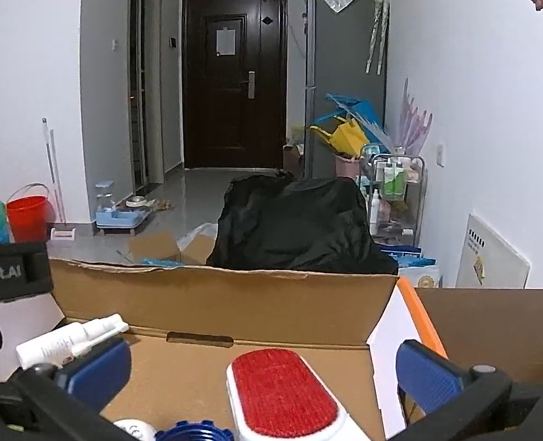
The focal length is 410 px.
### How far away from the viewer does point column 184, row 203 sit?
About 3.37 m

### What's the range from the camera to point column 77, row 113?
About 2.36 m

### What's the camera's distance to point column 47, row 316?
About 0.32 m

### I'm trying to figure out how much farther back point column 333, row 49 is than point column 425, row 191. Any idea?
About 0.82 m

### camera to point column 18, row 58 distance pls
About 2.23 m

